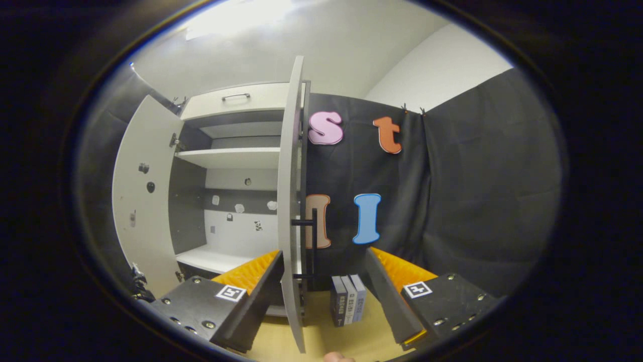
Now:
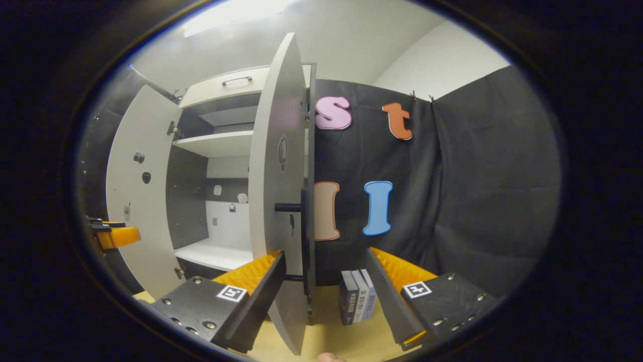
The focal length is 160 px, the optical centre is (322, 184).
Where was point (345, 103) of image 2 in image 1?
[338, 118]
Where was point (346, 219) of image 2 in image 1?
[336, 229]
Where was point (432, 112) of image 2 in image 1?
[422, 125]
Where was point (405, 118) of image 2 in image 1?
[394, 132]
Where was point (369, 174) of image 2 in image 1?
[359, 187]
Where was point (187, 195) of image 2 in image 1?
[187, 204]
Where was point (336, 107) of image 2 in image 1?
[328, 122]
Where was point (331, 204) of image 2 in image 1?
[323, 215]
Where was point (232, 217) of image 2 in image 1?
[229, 226]
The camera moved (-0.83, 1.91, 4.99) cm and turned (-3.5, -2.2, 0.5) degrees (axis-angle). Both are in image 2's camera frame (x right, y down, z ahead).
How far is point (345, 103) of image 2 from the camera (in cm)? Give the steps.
Same point in image 1: (338, 118)
Lens distortion: too large to triangulate
Depth by eye ≈ 75.1 cm
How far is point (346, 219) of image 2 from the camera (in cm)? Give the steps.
Same point in image 1: (336, 229)
Lens distortion: too large to triangulate
Depth by eye ≈ 74.4 cm
